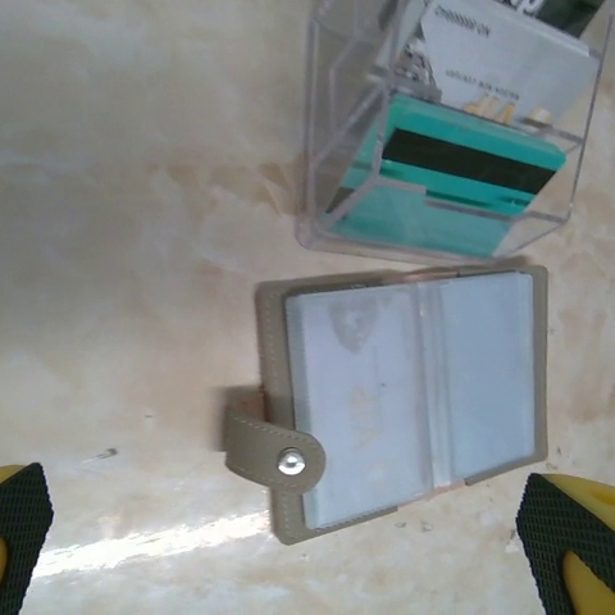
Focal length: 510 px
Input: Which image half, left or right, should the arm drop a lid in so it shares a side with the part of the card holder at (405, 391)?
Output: right
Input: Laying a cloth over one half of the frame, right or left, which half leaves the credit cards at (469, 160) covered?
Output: right
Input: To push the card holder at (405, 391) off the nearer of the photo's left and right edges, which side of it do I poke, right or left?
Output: left
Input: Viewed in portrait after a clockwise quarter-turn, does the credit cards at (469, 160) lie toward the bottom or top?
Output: bottom
